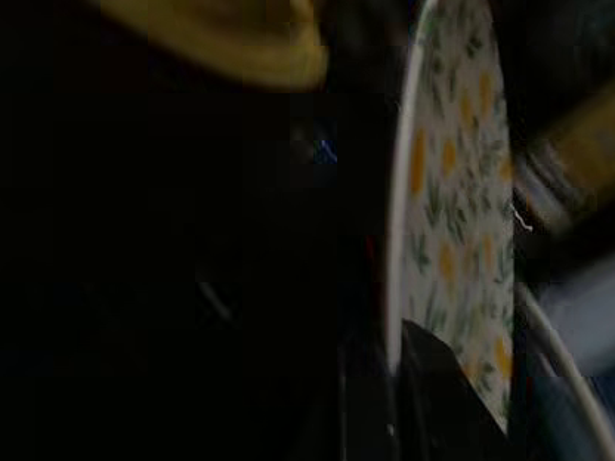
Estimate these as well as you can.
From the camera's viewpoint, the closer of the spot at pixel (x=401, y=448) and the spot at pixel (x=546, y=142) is the spot at pixel (x=401, y=448).
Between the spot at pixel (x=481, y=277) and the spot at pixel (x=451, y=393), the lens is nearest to the spot at pixel (x=451, y=393).
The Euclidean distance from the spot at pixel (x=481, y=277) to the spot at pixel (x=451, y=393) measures five inches.
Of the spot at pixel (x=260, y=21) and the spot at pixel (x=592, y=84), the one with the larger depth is the spot at pixel (x=592, y=84).
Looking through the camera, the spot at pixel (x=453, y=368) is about three inches away.
